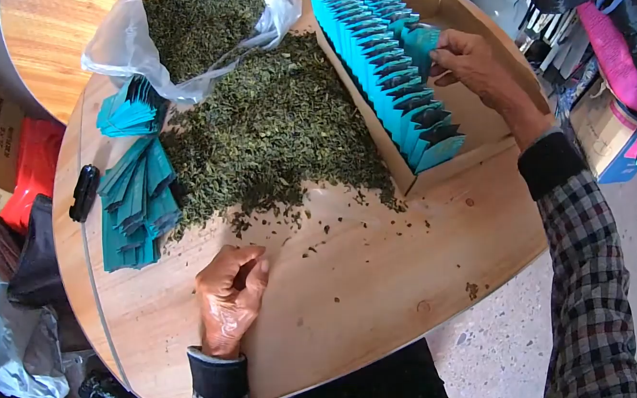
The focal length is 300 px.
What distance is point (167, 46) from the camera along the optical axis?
0.46 m

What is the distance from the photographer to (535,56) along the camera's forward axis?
112.7 cm

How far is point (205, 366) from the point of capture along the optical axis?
30.4cm

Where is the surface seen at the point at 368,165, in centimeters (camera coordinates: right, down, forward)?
(6.9, -4.6, 40.2)

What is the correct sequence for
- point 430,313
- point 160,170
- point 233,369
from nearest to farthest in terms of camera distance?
point 233,369 → point 430,313 → point 160,170

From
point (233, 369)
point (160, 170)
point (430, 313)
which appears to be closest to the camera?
point (233, 369)

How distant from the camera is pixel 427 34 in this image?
32.7cm

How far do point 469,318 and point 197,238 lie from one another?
3.403 ft

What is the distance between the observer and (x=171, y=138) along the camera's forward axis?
1.506 ft

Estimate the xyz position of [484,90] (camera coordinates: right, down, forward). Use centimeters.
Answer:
(20.2, -13.4, 30.4)

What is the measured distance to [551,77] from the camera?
46.01 inches

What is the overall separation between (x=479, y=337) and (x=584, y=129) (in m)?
0.94

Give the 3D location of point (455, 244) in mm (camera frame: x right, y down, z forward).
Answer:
(191, 65, 380)

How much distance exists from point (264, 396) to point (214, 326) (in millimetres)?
134

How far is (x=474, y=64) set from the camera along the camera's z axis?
0.31 meters

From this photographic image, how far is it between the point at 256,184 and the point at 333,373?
28.5 cm

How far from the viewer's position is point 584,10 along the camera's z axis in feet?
1.51

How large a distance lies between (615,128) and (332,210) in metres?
0.97

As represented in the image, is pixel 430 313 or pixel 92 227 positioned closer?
pixel 430 313

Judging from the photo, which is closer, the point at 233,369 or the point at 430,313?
the point at 233,369

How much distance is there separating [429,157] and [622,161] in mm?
977

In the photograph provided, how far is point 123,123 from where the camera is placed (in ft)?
1.39
